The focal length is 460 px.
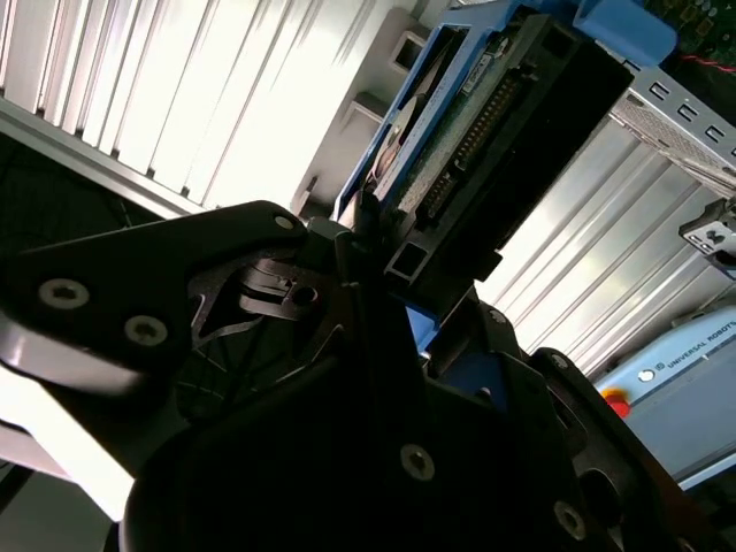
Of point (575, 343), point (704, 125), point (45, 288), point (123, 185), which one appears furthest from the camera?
point (575, 343)

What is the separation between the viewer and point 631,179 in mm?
446

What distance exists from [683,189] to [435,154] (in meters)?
0.444

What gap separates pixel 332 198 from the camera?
46.7 centimetres

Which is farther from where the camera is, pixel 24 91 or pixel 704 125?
pixel 24 91

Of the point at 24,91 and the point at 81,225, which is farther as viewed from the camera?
the point at 81,225

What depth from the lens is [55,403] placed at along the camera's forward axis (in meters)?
0.065

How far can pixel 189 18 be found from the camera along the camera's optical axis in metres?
0.403

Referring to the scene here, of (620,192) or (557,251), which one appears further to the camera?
(557,251)

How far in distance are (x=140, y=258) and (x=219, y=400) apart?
176.3 centimetres

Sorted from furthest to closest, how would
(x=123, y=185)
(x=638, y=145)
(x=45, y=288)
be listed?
(x=123, y=185) > (x=638, y=145) > (x=45, y=288)

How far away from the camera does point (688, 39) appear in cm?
37.0

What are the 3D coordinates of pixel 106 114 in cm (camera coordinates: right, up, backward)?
(-26.0, 15.9, -45.1)

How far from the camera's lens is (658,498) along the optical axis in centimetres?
9.0

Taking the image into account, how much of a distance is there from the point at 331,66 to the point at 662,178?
33.9cm

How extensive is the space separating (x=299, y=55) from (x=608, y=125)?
0.964 feet

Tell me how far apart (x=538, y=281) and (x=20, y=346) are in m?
0.504

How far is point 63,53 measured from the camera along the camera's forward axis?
42.5cm

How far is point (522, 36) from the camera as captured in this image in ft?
0.324

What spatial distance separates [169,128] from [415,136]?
39.1cm

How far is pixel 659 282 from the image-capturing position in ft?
1.628

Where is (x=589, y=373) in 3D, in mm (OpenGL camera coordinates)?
(274, -123, -557)

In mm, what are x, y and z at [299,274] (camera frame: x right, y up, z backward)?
(-16, 0, -110)
